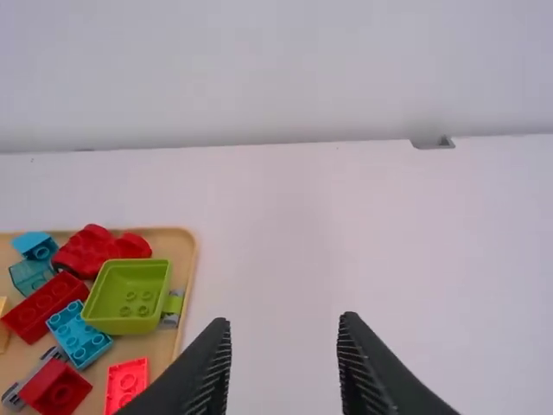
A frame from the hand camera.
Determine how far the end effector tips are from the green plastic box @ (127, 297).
26.9 cm.

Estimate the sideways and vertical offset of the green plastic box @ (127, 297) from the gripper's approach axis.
Left by 14.7 cm and down by 13.9 cm.

